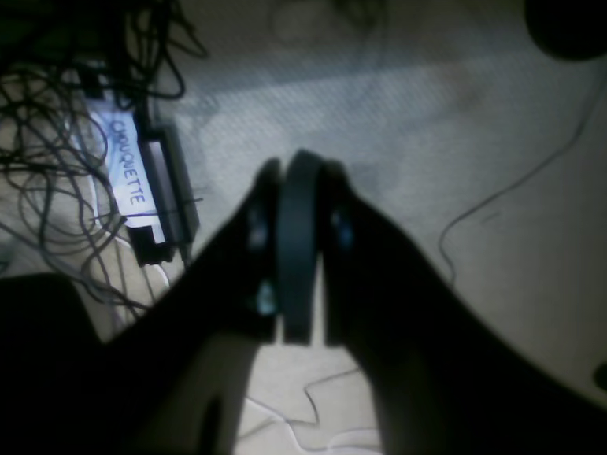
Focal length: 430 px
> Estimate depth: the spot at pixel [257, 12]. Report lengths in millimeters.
692 millimeters
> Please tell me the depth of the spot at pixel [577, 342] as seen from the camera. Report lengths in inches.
40.5 inches
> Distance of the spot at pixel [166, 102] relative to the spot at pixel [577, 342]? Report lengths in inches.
41.5 inches
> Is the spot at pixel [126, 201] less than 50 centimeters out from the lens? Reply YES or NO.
NO
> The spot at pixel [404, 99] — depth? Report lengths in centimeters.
76.8 centimeters
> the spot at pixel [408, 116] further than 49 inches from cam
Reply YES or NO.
NO
